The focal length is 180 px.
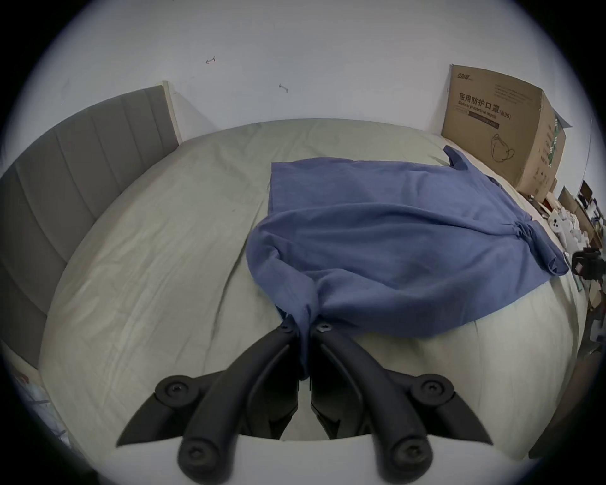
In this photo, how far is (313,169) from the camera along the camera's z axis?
296 millimetres

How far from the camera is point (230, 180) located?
29.7 centimetres

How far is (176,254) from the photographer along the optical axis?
0.605ft

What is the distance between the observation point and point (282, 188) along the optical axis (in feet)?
0.848

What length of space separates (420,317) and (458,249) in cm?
11.9

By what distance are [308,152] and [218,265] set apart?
0.316m

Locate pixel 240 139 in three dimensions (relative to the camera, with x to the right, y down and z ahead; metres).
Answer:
(-0.212, -0.352, 0.518)

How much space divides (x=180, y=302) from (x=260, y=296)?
8.5cm

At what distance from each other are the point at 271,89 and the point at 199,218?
807mm

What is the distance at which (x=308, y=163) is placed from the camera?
1.026ft

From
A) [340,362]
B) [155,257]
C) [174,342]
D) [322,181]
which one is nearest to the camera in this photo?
[340,362]

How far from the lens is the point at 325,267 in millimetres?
166

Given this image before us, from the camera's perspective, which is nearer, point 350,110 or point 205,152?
point 205,152

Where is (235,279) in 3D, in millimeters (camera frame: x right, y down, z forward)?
(-64, 34, 160)

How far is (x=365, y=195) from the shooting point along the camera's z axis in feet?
0.777

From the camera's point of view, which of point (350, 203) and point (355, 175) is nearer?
point (350, 203)

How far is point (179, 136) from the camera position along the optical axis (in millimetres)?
709

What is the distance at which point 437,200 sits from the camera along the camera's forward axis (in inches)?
9.34

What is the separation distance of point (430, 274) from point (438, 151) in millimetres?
579

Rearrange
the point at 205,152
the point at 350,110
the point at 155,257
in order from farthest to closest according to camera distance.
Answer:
the point at 350,110, the point at 205,152, the point at 155,257

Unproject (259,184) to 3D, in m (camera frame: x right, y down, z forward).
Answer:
(-0.071, -0.094, 0.275)

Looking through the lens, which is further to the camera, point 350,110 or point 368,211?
point 350,110

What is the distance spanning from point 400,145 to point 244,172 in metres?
0.452
